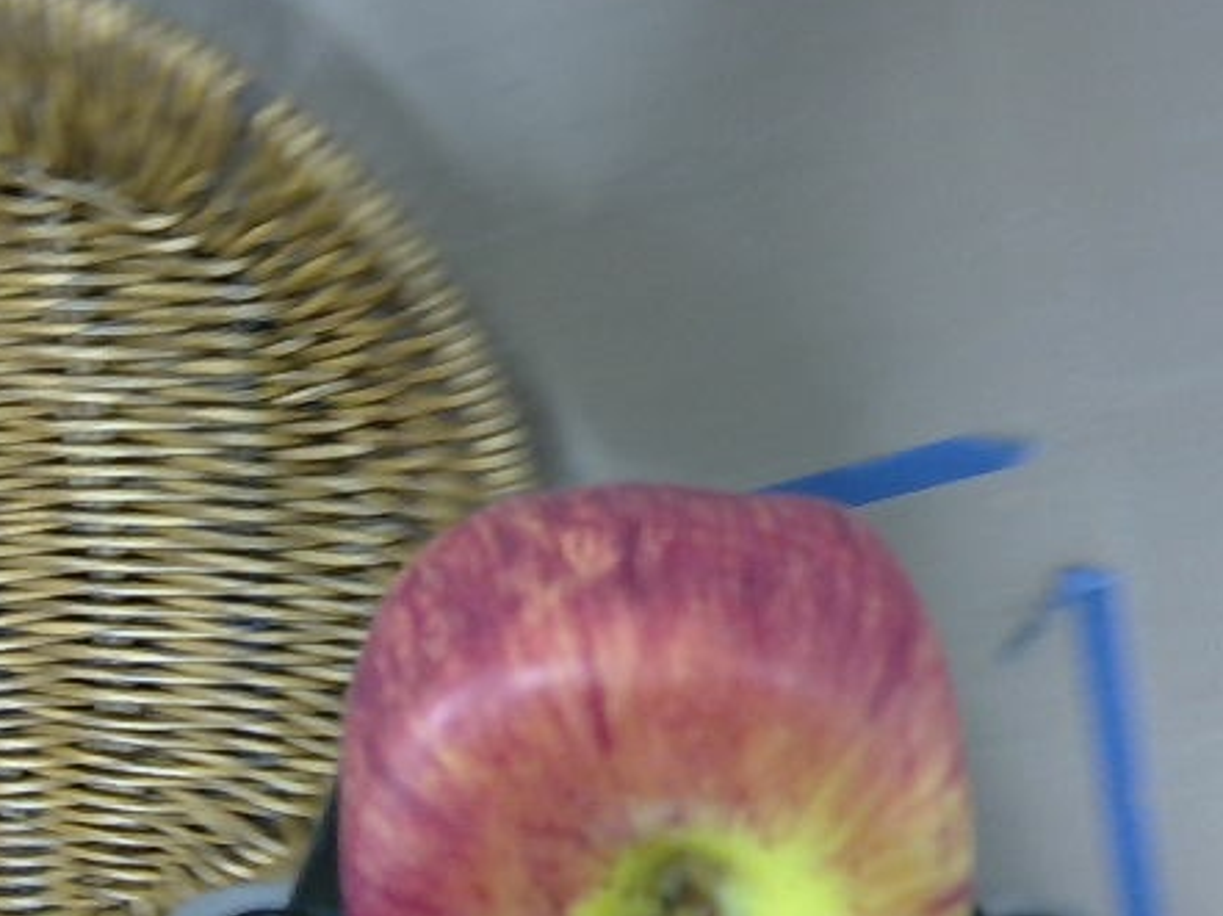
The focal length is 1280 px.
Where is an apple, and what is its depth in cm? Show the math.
Pixel: (657, 823)
Edges: (341, 777), (964, 777)
Span in pixels = 964 - 341 = 623 px
Physical span ~ 5.8 cm
Distance = focal length * physical span / span in pixels = 1280 * 5.8 / 623 = 11.9 cm
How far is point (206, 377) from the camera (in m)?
0.275
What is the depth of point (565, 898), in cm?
11.4
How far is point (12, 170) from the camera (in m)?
0.264
